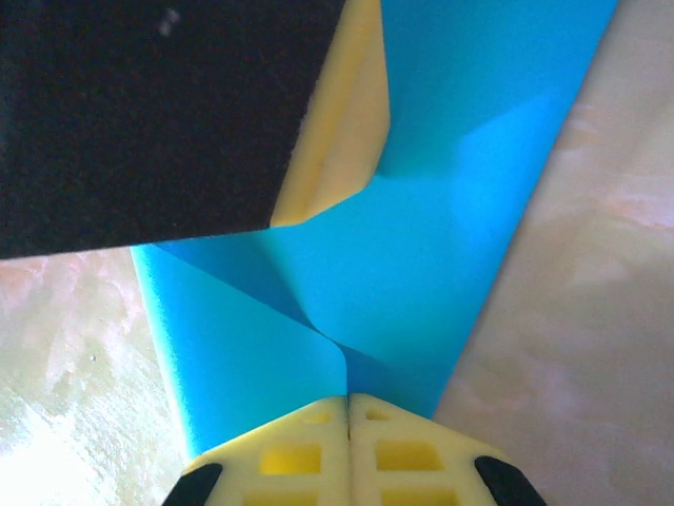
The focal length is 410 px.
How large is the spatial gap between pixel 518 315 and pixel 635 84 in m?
0.048

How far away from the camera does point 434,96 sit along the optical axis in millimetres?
90

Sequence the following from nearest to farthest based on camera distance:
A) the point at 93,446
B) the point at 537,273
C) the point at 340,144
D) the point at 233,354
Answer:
the point at 340,144 → the point at 537,273 → the point at 233,354 → the point at 93,446

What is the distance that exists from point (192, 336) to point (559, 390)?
94 millimetres

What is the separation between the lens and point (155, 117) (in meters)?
0.044

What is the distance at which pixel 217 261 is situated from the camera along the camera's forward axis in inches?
4.51

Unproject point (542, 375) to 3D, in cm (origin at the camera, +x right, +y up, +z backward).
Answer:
(4.0, -2.4, -8.0)

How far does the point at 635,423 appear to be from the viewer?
7.3cm

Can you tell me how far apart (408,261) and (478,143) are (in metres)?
0.029

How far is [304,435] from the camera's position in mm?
73

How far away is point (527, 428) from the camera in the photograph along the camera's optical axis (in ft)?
0.265

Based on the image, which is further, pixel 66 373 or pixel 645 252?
pixel 66 373

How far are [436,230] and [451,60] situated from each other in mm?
37

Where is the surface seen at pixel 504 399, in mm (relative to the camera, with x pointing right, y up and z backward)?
(34, -29, -83)

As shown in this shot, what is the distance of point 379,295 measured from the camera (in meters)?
0.094

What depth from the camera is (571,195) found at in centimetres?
7.9
